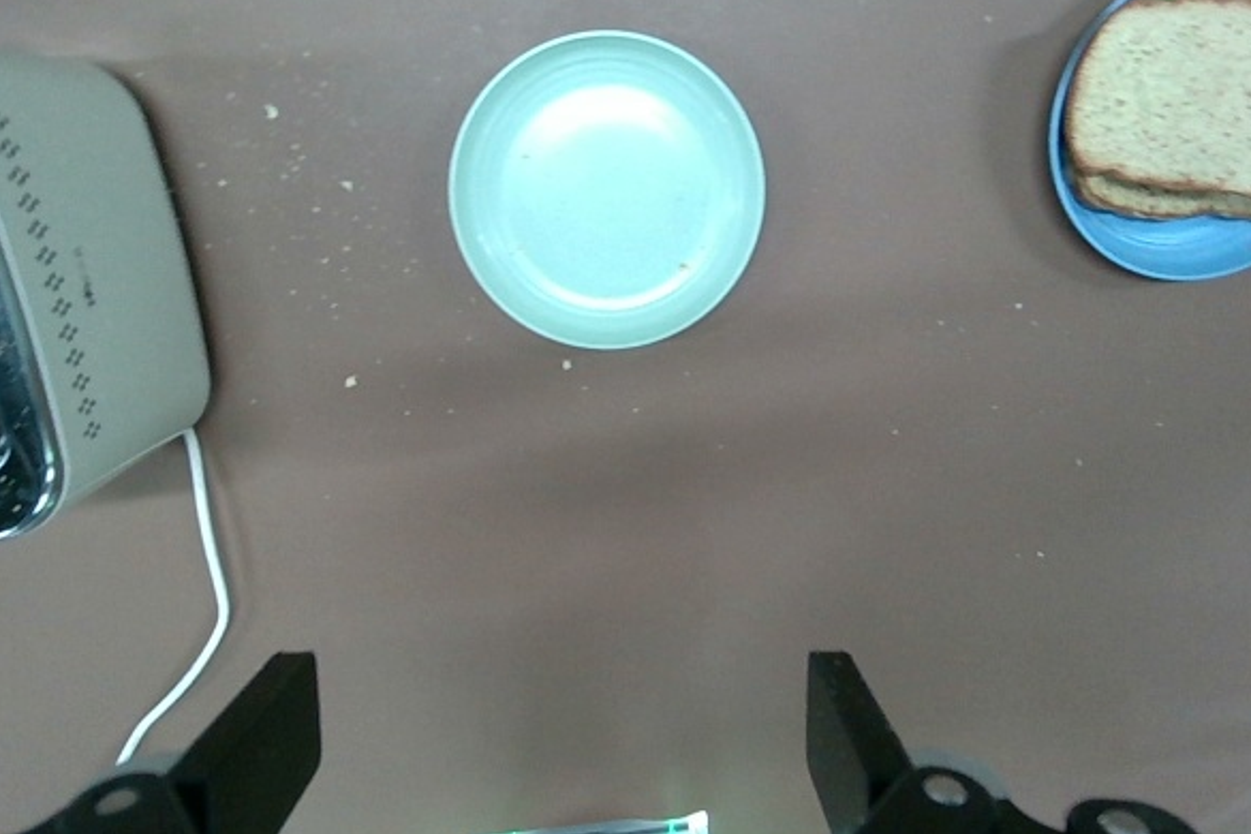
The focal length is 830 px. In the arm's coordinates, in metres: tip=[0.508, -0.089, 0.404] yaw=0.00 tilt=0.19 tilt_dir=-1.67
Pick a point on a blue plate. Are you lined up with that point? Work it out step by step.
Blue plate: pixel (604, 163)
Where the gripper would land: (613, 281)
Offset right in the image ≈ -0.005 m
Offset up in the image ≈ 0.077 m
Image right, in the arm's axes = (cos(yaw), sin(yaw)) = (cos(0.00), sin(0.00)) = (1.000, 0.000)
Image up, in the arm's axes = (-sin(yaw), cos(yaw)) = (0.000, 1.000)
Move = offset right * image right + offset up * image up = -0.005 * (1.000, 0.000) + 0.077 * (0.000, 1.000) = (-0.005, 0.077) m
Goal = tip + move = (0.508, -0.089) + (-0.005, 0.077) = (0.503, -0.012) m
Distance to move = sqrt((-0.005)^2 + 0.077^2) = 0.077 m
Lined up (within 0.02 m)? 0.077 >= 0.02, so no
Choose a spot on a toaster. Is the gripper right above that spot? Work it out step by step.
Toaster: pixel (67, 356)
Where the gripper would land: (613, 281)
Offset right in the image ≈ -0.274 m
Offset up in the image ≈ -0.005 m
Image right, in the arm's axes = (cos(yaw), sin(yaw)) = (cos(0.00), sin(0.00)) = (1.000, 0.000)
Image up, in the arm's axes = (-sin(yaw), cos(yaw)) = (0.000, 1.000)
Move = offset right * image right + offset up * image up = -0.274 * (1.000, 0.000) + (-0.005) * (0.000, 1.000) = (-0.274, -0.005) m
Goal = tip + move = (0.508, -0.089) + (-0.274, -0.005) = (0.234, -0.094) m
Distance to move = sqrt((-0.274)^2 + (-0.005)^2) = 0.274 m
Lined up (within 0.02 m)? 0.274 >= 0.02, so no
